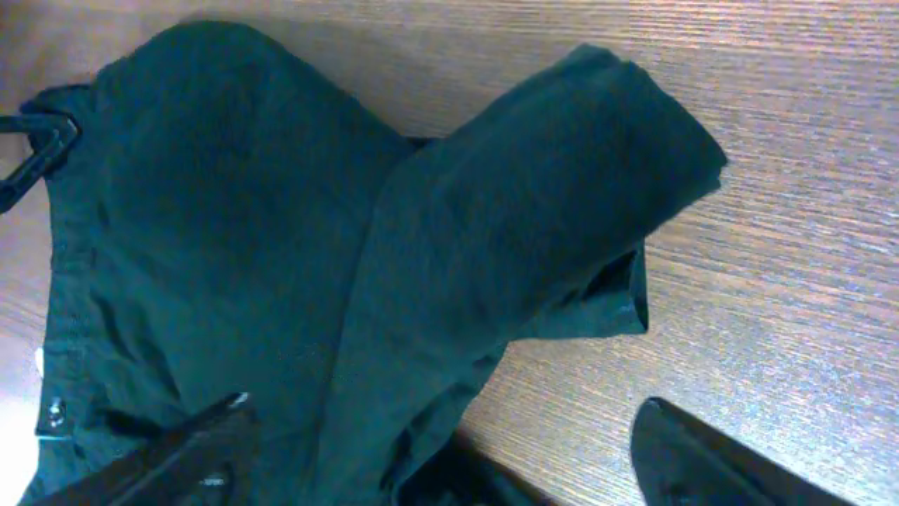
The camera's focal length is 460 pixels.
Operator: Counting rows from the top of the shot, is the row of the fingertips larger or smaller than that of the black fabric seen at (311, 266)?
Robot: The row number is larger for the fingertips.
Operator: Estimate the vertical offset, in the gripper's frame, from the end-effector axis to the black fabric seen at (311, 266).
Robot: Move the gripper 4.0 cm down.
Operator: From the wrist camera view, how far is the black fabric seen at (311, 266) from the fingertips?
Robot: 17.3 cm, roughly.
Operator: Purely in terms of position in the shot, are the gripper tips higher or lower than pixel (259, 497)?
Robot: In the shot, the gripper tips appear higher than pixel (259, 497).
